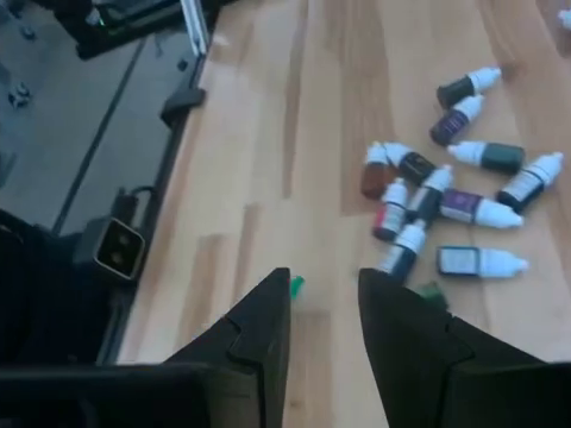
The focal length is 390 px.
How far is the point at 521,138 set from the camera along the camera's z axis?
27.5cm

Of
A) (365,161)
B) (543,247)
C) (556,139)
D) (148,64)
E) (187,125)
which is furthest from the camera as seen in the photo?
(148,64)

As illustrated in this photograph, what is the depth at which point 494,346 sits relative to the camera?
6.3 centimetres

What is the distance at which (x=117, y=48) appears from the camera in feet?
2.169

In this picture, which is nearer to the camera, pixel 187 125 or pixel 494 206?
pixel 494 206

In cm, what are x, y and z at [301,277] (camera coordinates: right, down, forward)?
(1.1, 4.3, 26.5)

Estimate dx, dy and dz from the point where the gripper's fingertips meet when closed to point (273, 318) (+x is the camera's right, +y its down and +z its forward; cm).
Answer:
(-1.4, 0.1, -3.4)

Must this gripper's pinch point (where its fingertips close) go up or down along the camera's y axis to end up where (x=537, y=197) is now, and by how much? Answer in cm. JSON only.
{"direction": "up", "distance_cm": 3.0}

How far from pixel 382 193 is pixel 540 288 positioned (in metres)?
0.116

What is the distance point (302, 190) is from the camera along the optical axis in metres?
0.329

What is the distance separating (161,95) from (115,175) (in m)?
0.547

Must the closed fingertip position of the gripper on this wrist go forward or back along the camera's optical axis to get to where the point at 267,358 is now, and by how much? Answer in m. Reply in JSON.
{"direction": "back", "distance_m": 0.044}

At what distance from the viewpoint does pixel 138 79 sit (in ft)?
7.875

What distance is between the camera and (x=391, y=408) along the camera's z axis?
8.1cm

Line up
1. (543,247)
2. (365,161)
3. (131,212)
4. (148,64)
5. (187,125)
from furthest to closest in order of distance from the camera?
(148,64) → (187,125) → (131,212) → (365,161) → (543,247)

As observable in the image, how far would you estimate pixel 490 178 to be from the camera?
0.876ft

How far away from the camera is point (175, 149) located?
1.418 feet

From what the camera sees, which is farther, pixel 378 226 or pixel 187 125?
pixel 187 125

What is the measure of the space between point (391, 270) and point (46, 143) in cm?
275.1

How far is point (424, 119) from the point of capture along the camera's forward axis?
12.54 inches

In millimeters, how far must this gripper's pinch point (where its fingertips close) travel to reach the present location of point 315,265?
179

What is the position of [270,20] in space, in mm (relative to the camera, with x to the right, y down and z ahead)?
(-19, -252, 503)

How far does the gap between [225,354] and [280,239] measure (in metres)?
0.250

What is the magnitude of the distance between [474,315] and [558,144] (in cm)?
13.6

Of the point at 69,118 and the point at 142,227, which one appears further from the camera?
the point at 69,118

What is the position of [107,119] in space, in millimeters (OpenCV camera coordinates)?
(-1052, -559, 2284)

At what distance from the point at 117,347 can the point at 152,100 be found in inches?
83.06
